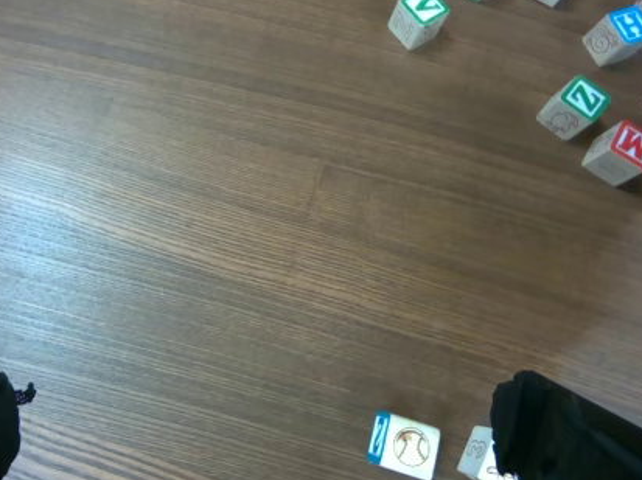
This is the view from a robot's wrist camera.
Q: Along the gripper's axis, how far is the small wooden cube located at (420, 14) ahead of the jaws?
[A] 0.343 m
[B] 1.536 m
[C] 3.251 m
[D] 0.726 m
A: [A]
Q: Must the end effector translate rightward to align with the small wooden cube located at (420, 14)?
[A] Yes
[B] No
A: [A]
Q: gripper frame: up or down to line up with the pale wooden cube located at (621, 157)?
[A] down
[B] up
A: [A]
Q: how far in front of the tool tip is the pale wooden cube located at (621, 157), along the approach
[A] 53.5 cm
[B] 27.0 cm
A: [B]
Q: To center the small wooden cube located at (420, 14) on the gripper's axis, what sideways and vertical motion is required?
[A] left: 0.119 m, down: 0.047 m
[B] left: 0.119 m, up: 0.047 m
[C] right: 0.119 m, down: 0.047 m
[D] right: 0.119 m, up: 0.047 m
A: [D]
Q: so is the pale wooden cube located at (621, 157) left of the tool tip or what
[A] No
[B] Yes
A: [A]
